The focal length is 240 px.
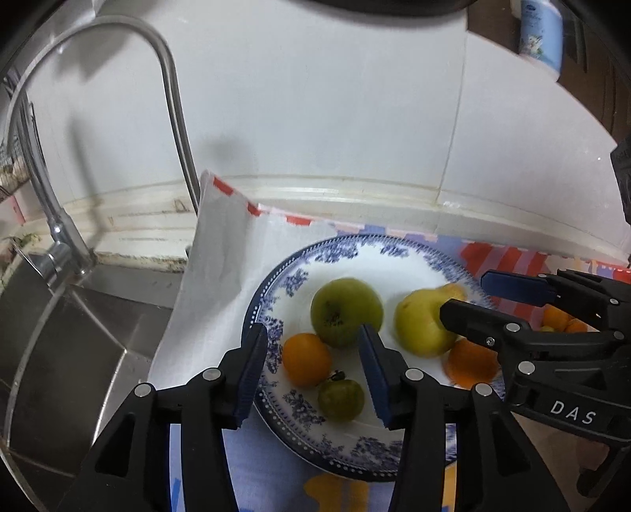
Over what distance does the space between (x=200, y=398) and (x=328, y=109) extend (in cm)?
23.5

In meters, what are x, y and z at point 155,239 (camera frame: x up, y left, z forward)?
(0.038, 0.211, 0.275)

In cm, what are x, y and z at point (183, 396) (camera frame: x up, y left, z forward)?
(-4.6, 4.6, 6.8)

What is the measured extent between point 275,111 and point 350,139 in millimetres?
79

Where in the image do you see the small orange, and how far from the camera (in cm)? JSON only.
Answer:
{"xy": [307, 358], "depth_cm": 13.9}

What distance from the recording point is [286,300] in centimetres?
19.6

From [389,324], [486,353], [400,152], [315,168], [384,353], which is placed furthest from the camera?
[315,168]

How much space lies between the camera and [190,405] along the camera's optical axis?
59 mm

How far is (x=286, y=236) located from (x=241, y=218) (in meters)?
0.049

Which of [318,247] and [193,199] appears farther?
[318,247]

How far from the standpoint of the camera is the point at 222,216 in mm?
185

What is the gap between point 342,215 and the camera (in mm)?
258

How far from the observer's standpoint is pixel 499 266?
23.5 cm

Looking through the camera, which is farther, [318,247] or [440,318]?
[318,247]

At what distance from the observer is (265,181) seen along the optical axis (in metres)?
0.253

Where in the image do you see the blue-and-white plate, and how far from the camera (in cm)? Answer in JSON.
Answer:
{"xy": [343, 252], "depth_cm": 23.6}

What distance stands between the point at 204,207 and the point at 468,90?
264 millimetres

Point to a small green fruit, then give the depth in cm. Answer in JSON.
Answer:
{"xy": [340, 399], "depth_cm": 12.5}

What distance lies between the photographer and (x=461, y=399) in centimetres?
6.3

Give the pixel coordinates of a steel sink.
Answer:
[71,347]

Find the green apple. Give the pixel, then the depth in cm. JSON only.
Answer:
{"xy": [346, 311], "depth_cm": 14.7}

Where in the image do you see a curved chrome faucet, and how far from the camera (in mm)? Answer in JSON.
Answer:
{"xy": [172, 101], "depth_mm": 109}

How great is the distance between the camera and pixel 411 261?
230 mm
